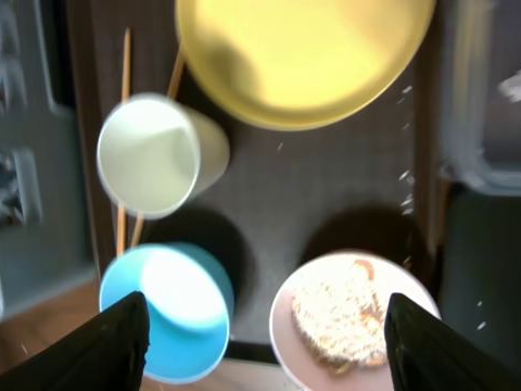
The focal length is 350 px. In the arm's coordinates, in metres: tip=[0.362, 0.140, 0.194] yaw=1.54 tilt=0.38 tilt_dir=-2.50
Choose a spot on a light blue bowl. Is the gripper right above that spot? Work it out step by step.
Light blue bowl: pixel (173, 270)
Spot straight below the gripper: (324, 205)
Offset right in the image ≈ -0.137 m
Offset up in the image ≈ -0.067 m
Image right, in the arm's axes = (cos(yaw), sin(yaw)) = (cos(1.54), sin(1.54)) = (0.031, 1.000)
Image up, in the arm's axes = (-sin(yaw), cos(yaw)) = (-1.000, 0.031)
Move = offset right × image right + offset up × image up = -0.137 × (0.031, 1.000) + (-0.067) × (-1.000, 0.031) = (0.063, -0.139) m
Target = tip + move = (0.362, 0.140) + (0.063, -0.139) = (0.425, 0.001) m
Length of the move = √(0.063² + (-0.139)²) = 0.153 m
Lined up (within 0.02 m)? 0.153 ≥ 0.02, so no
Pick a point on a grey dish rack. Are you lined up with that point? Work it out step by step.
Grey dish rack: pixel (7, 250)
Spot straight below the gripper: (324, 205)
Offset right in the image ≈ -0.235 m
Offset up in the image ≈ -0.032 m
Image right, in the arm's axes = (cos(yaw), sin(yaw)) = (cos(1.54), sin(1.54)) = (0.031, 1.000)
Image up, in the arm's axes = (-sin(yaw), cos(yaw)) = (-1.000, 0.031)
Move = offset right × image right + offset up × image up = -0.235 × (0.031, 1.000) + (-0.032) × (-1.000, 0.031) = (0.025, -0.236) m
Target = tip + move = (0.362, 0.140) + (0.025, -0.236) = (0.387, -0.096) m
Length of the move = √(0.025² + (-0.236)²) = 0.237 m
Lined up (within 0.02 m)? 0.237 ≥ 0.02, so no
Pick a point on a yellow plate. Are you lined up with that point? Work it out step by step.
Yellow plate: pixel (293, 60)
Spot straight below the gripper: (324, 205)
Offset right in the image ≈ -0.027 m
Offset up in the image ≈ 0.115 m
Image right, in the arm's axes = (cos(yaw), sin(yaw)) = (cos(1.54), sin(1.54)) = (0.031, 1.000)
Image up, in the arm's axes = (-sin(yaw), cos(yaw)) = (-1.000, 0.031)
Move = offset right × image right + offset up × image up = -0.027 × (0.031, 1.000) + 0.115 × (-1.000, 0.031) = (-0.116, -0.023) m
Target = tip + move = (0.362, 0.140) + (-0.116, -0.023) = (0.246, 0.117) m
Length of the move = √((-0.116)² + (-0.023)²) = 0.118 m
Lined up (within 0.02 m)? 0.118 ≥ 0.02, so no
